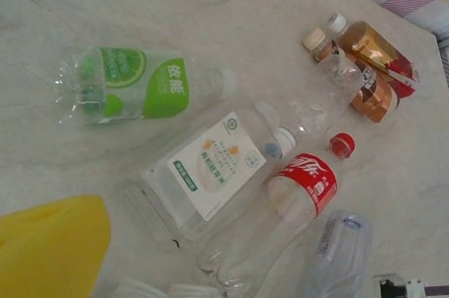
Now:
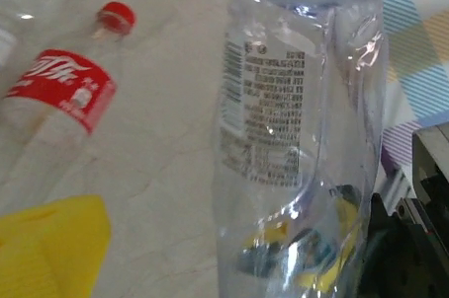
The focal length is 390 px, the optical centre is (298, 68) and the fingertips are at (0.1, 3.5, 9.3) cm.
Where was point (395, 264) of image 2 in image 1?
out of view
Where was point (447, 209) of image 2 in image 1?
out of view
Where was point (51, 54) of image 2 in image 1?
[306, 156]
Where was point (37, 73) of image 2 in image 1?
[297, 165]
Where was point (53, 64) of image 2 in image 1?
[307, 162]
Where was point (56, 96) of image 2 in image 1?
[306, 182]
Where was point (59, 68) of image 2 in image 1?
[310, 165]
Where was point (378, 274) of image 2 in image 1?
out of view
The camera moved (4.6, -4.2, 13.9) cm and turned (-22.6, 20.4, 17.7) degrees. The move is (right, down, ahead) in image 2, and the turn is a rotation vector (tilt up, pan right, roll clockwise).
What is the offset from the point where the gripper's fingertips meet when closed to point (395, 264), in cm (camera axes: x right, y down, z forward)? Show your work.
Same point in image 1: out of view, so can't triangulate
Depth by eye ≈ 19.1 cm
Right of the camera ≈ 4.8 cm
Down from the camera ≈ 9.8 cm
Offset = (right, down, depth) − fingertips = (4.8, 9.8, 19.1) − (0.1, 3.5, 9.3) = (4.7, 6.3, 9.8) cm
Would the fingertips close on that exact spot? no
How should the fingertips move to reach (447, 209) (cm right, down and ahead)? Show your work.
Same point in image 1: out of view, so can't triangulate
Depth by eye ≈ 14.4 cm
Right of the camera = (x − centre x) × depth ÷ focal length = (447 − 298) × 14.4 ÷ 390 = 5.5 cm
Down from the camera = (y − centre y) × depth ÷ focal length = (209 − 68) × 14.4 ÷ 390 = 5.2 cm
Offset = (right, down, depth) − fingertips = (5.5, 5.2, 14.4) − (0.1, 3.5, 9.3) = (5.4, 1.7, 5.1) cm
Would the fingertips close on that exact spot? no
